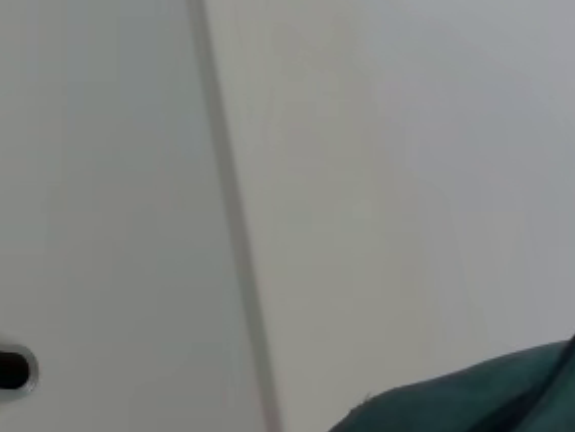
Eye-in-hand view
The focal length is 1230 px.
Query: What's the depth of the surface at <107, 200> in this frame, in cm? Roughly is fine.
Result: Estimated at 149 centimeters.
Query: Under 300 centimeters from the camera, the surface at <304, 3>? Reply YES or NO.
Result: YES
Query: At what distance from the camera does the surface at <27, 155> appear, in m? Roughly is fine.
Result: The camera is 1.48 meters from the surface at <27, 155>.
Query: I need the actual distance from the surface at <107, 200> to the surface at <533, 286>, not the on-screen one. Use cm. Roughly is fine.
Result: 68 centimeters
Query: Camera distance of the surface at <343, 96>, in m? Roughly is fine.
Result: Roughly 1.19 meters.
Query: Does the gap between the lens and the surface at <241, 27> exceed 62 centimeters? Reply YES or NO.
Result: YES
